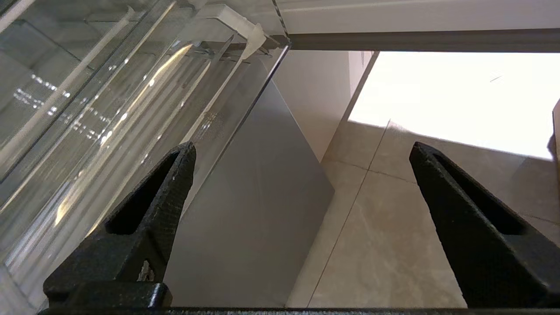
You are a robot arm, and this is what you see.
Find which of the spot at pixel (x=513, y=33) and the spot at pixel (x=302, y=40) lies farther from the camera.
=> spot at pixel (x=302, y=40)
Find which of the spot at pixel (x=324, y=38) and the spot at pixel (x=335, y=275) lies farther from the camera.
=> spot at pixel (x=335, y=275)
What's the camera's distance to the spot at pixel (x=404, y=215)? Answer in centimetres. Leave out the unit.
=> 102.3
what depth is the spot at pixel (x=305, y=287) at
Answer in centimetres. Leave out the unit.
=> 101.7
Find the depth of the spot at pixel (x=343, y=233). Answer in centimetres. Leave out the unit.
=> 106.5
